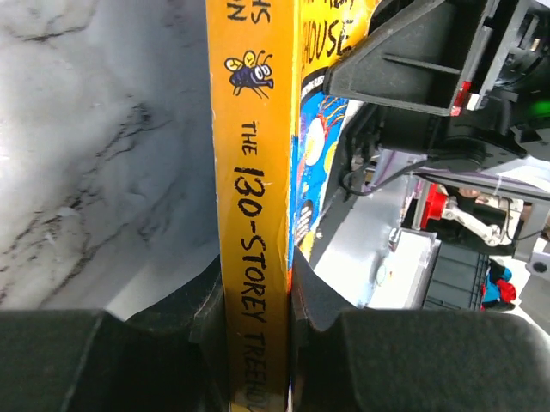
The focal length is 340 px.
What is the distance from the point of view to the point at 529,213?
2.305ft

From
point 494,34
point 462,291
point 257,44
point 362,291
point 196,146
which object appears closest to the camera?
point 257,44

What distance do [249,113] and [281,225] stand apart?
29mm

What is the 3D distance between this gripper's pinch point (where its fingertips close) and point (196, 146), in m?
0.060

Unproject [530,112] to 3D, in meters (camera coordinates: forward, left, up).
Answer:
(0.263, -0.200, 0.078)

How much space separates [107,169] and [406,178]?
0.790 metres

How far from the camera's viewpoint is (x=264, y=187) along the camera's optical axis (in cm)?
8.6

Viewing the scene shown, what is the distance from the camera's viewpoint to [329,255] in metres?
0.406

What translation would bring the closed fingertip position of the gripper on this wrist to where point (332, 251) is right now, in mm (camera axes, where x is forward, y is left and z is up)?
(262, -73, -31)

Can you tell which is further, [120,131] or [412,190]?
[412,190]

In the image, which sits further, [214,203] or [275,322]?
[214,203]

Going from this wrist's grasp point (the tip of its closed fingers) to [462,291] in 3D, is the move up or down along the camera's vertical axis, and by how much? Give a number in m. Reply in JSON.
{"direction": "down", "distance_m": 0.569}

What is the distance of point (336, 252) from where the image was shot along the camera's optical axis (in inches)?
16.94

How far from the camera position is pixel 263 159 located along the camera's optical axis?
8.4cm

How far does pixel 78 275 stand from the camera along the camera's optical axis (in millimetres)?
124

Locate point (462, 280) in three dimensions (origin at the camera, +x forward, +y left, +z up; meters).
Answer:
(2.473, -1.369, -0.520)

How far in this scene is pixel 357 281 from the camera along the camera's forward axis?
24.11 inches

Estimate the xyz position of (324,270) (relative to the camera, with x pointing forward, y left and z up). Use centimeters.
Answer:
(40.3, -5.6, -7.3)

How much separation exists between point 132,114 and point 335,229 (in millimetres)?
300

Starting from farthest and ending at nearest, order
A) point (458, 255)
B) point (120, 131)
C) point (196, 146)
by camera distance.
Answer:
point (458, 255)
point (196, 146)
point (120, 131)

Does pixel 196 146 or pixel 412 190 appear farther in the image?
pixel 412 190

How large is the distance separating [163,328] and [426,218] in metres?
1.477

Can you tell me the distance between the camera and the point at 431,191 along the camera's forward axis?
1.366 m

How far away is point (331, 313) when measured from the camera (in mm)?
76

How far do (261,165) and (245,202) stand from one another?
11 mm

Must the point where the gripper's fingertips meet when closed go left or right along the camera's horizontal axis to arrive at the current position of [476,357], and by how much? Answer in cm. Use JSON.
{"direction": "right", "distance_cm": 2.5}
